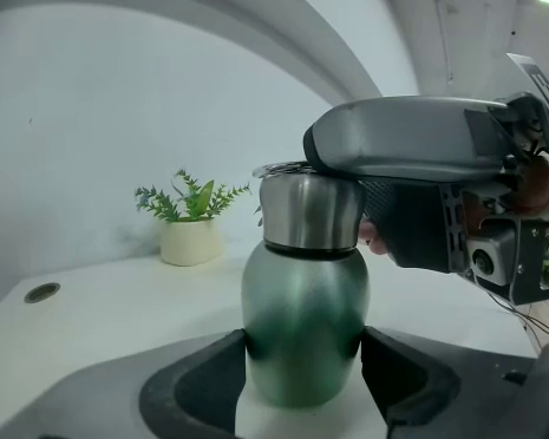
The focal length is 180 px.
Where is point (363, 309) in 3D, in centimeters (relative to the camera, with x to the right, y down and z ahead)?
(4.0, 4.1, 6.8)

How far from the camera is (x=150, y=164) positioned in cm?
34.3

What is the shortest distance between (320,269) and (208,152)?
1.449 ft

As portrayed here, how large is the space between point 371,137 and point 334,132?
1.3cm

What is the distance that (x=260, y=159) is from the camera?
0.528 meters

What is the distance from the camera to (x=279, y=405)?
0.080 m

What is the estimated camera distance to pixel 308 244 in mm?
65

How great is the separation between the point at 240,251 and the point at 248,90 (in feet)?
1.463

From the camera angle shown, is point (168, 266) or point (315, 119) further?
point (315, 119)

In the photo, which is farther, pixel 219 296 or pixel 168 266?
pixel 168 266

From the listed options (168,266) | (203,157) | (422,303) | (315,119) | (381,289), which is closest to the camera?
(422,303)

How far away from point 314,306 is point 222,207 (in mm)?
363

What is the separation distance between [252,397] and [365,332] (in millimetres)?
87

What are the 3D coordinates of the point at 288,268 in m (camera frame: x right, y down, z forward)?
(0.005, 0.019, 0.066)

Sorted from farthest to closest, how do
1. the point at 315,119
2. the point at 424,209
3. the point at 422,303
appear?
1. the point at 315,119
2. the point at 422,303
3. the point at 424,209

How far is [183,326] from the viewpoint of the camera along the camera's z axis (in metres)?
0.153

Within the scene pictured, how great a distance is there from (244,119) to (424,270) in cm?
58.3

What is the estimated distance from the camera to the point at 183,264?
0.299 meters

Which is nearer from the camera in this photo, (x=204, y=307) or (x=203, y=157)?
(x=204, y=307)

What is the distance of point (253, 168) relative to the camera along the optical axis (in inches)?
20.29

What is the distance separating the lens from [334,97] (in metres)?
0.743

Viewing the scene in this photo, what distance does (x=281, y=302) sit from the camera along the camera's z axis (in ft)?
0.210

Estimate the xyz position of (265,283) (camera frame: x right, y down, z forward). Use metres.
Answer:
(-0.004, 0.026, 0.069)
